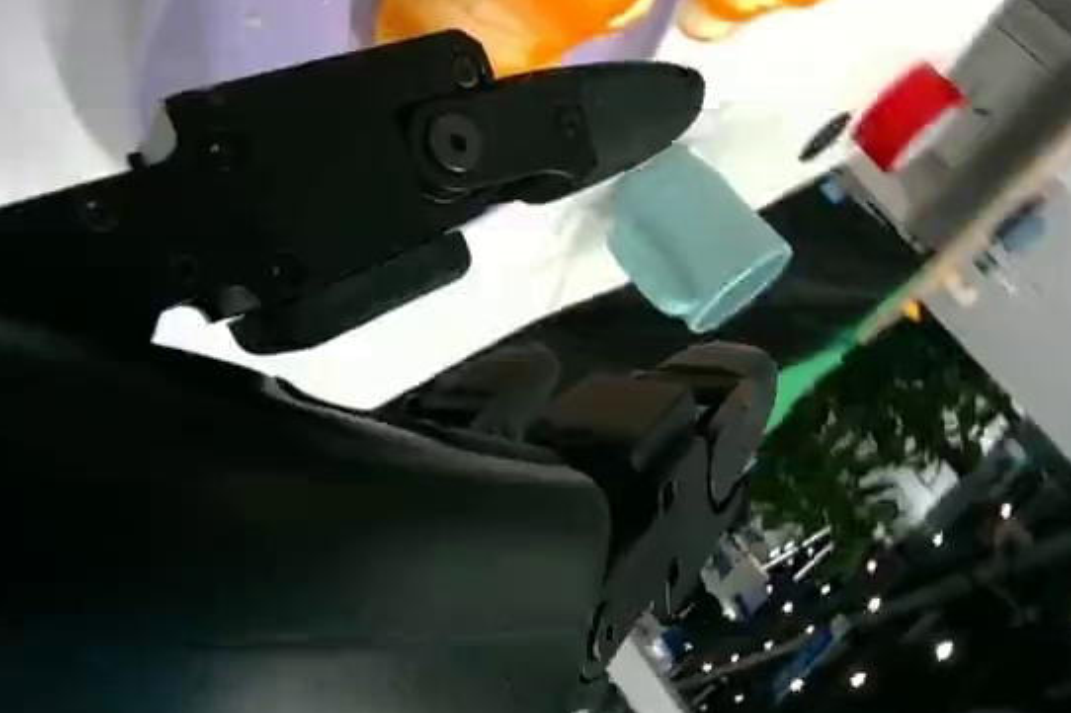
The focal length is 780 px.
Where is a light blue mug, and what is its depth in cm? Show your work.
Position in the image: (696, 249)
Endpoints: (637, 288), (734, 194)
Span in pixels = sqrt((734 - 637)^2 + (288 - 194)^2) = 135 px
Real span: about 8.4 cm
Depth = focal length * real span / span in pixels = 780 * 8.4 / 135 = 48.5 cm
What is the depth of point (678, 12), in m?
0.33
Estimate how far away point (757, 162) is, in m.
0.63
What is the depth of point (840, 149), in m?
0.76
